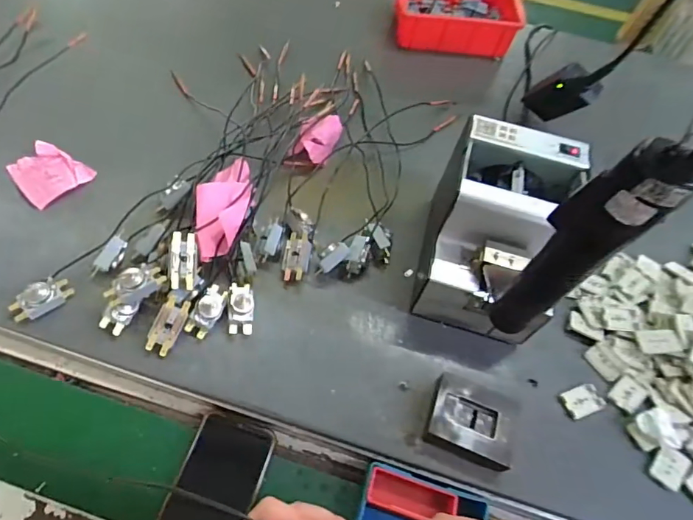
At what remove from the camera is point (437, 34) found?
750mm

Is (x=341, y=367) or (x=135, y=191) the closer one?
(x=341, y=367)

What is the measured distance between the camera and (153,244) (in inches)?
19.89

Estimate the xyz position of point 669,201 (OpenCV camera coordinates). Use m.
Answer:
(0.172, -0.031, 0.265)

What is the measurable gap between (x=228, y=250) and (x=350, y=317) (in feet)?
0.506

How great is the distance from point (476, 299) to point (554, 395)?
0.144 m

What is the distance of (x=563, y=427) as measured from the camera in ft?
1.721

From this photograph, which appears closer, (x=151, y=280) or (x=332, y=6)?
(x=151, y=280)

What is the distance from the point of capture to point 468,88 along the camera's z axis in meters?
0.765

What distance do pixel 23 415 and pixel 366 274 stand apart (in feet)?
1.287

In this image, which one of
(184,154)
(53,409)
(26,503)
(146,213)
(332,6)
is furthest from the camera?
(332,6)

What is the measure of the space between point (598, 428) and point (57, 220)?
25.29 inches

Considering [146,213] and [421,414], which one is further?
[146,213]

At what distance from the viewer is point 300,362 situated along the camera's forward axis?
1.595 ft

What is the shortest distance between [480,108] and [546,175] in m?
0.301

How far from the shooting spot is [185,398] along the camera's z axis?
0.479 metres

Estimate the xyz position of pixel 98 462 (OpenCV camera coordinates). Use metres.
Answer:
(-0.246, 0.200, 0.446)

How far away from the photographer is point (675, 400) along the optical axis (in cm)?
53.5

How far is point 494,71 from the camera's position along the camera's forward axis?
2.616 feet

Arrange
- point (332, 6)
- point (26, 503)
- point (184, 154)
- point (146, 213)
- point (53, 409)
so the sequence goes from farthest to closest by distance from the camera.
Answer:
point (332, 6)
point (184, 154)
point (146, 213)
point (53, 409)
point (26, 503)

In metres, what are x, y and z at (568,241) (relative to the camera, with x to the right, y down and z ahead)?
(0.144, -0.012, 0.316)

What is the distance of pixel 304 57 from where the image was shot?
876 mm

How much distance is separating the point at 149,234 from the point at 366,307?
0.844 ft
